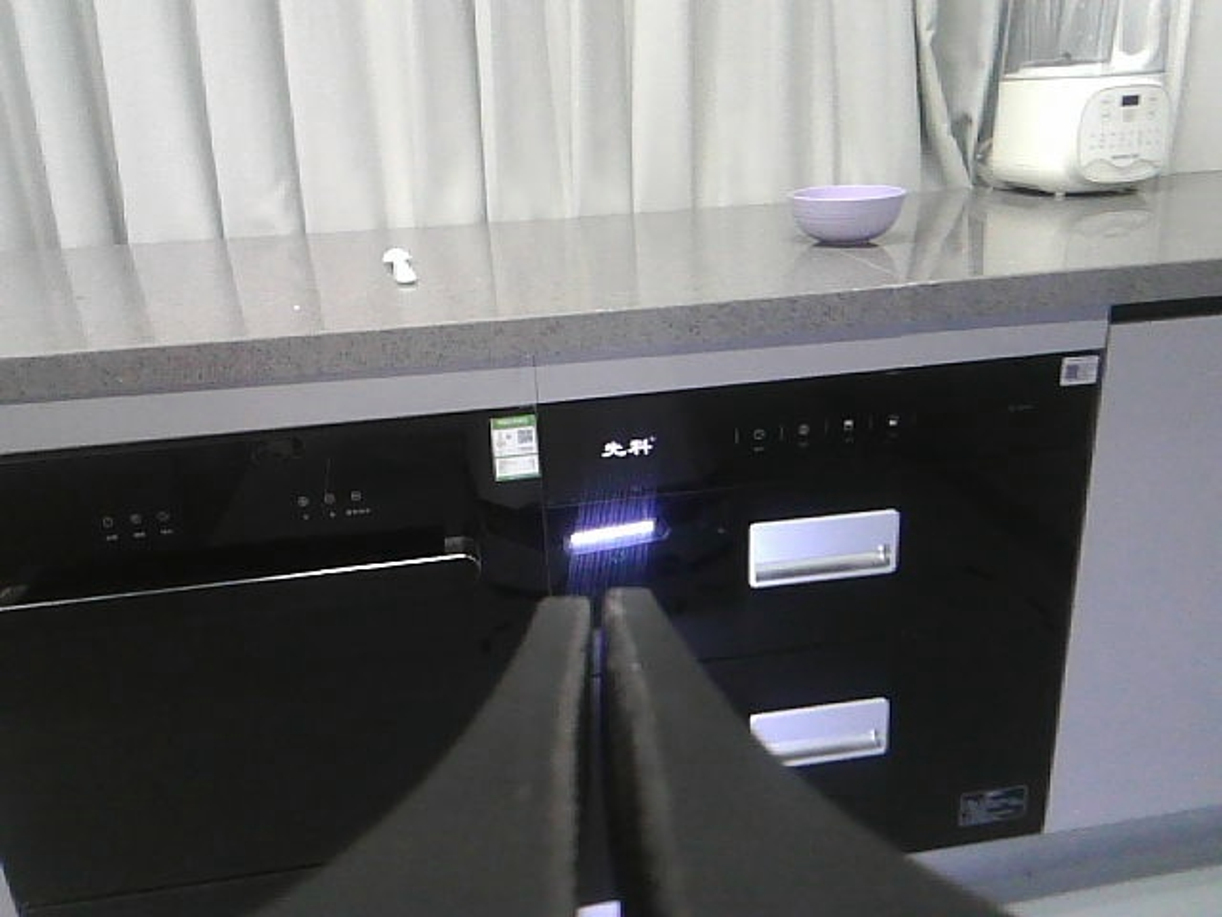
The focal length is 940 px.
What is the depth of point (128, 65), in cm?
132.6
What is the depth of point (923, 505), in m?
1.006
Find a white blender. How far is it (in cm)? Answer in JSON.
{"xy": [1083, 104], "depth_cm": 131.0}
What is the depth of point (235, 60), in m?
1.340
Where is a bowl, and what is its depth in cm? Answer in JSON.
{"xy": [842, 214], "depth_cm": 107.1}
